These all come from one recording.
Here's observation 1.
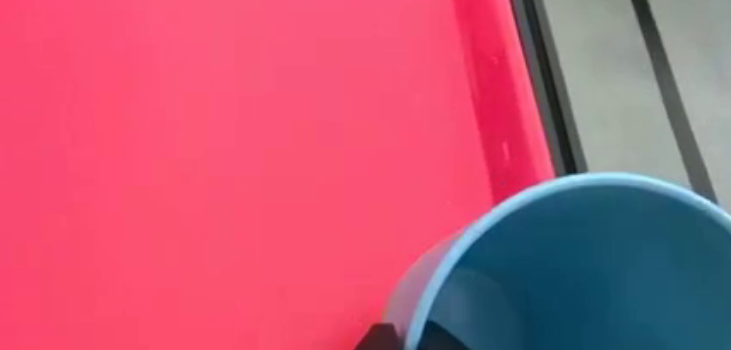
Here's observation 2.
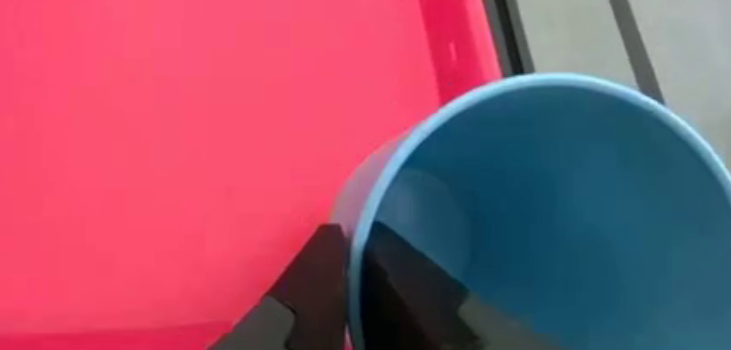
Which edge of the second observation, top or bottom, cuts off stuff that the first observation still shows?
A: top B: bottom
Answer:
A: top
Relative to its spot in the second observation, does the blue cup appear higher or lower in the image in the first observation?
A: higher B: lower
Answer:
B: lower
